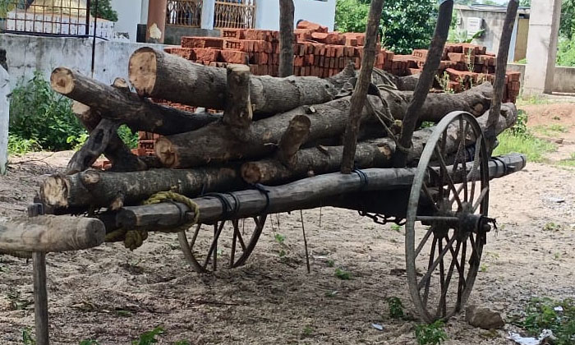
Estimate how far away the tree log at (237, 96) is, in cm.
444.1
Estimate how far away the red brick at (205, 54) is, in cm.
958.6
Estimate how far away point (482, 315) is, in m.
5.707
